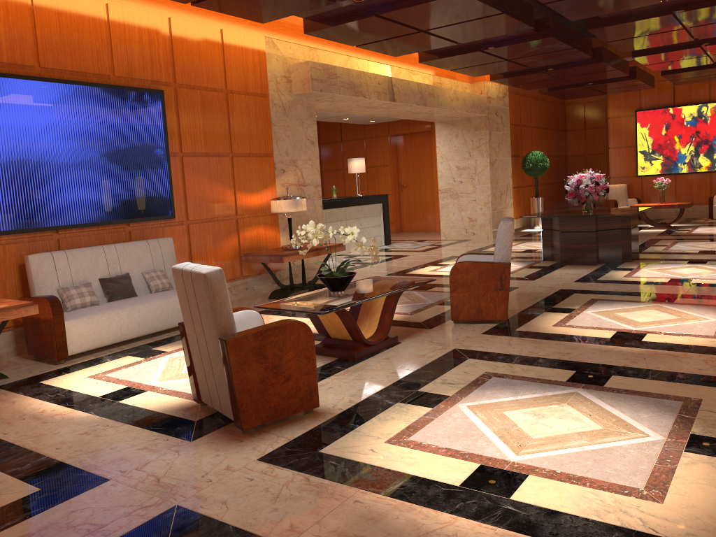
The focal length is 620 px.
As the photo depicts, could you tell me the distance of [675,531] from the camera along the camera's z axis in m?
2.32

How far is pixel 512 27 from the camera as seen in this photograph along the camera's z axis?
26.4ft

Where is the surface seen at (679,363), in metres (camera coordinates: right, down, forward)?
(2.22, 0.83, 4.28)

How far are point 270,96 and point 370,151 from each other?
874 cm

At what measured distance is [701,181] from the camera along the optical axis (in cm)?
1561

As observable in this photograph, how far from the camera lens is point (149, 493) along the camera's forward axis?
289 centimetres

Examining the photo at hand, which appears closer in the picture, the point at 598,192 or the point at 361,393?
the point at 361,393

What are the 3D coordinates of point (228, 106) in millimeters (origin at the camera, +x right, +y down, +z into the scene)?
(-1651, -1744, 7884)

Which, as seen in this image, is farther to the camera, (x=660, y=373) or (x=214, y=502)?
(x=660, y=373)

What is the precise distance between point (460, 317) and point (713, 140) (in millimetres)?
12724

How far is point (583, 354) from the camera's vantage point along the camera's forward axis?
4649mm

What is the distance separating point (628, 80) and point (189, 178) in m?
10.5

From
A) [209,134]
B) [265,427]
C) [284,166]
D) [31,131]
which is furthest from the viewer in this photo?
[284,166]

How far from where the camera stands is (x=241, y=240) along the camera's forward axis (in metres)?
8.05

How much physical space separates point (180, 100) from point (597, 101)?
49.9 ft

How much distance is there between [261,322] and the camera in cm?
421

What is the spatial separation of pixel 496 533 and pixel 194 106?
20.5 ft

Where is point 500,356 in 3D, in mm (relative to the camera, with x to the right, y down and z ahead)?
(1087, 860, 4735)

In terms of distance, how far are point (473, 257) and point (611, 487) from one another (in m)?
3.79

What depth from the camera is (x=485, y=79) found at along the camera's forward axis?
13.6m

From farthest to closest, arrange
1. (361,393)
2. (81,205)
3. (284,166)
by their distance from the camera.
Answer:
(284,166), (81,205), (361,393)

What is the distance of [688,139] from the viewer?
15629mm

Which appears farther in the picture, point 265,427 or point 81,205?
point 81,205
